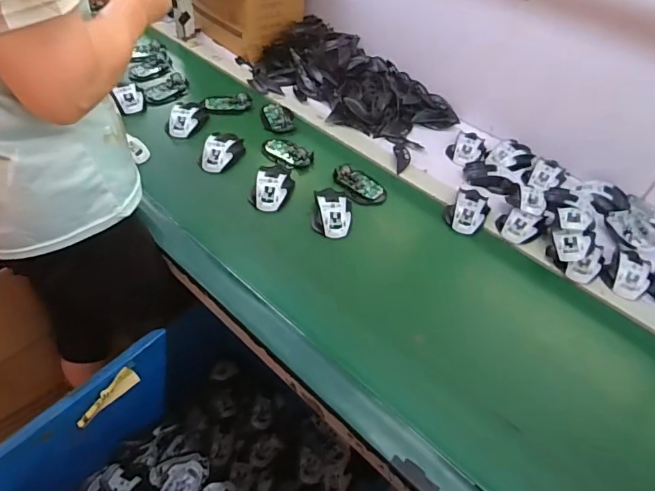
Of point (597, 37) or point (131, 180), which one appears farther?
point (597, 37)

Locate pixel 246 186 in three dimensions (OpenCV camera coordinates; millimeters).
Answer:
(-156, -115, 897)

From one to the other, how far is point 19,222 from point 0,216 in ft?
0.066

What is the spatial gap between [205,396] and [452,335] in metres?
0.592

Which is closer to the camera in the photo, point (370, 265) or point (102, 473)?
point (370, 265)

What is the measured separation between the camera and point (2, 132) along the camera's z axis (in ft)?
1.668

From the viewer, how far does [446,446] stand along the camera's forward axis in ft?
2.000

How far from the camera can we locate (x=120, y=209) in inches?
25.65

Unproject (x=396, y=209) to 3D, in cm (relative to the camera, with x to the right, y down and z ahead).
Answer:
(13.3, -7.0, 89.7)

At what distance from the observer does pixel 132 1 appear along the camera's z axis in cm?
61.8

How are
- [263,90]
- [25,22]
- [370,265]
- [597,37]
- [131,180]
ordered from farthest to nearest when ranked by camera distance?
[263,90] > [597,37] > [370,265] > [131,180] > [25,22]

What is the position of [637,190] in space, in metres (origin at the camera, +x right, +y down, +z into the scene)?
(0.643, -0.114, 0.963)

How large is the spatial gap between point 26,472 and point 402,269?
689 millimetres

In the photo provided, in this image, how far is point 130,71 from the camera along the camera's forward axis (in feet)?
3.726

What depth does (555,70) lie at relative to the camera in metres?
0.986

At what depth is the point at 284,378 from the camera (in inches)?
26.15

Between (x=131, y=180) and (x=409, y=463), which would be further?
(x=131, y=180)

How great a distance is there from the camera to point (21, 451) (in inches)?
28.07

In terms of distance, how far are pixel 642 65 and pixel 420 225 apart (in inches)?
20.06

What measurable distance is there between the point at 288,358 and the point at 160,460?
0.518 metres

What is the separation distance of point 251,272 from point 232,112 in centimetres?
47.1

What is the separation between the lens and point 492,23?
1.020m

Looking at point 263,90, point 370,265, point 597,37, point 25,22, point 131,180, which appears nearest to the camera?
point 25,22
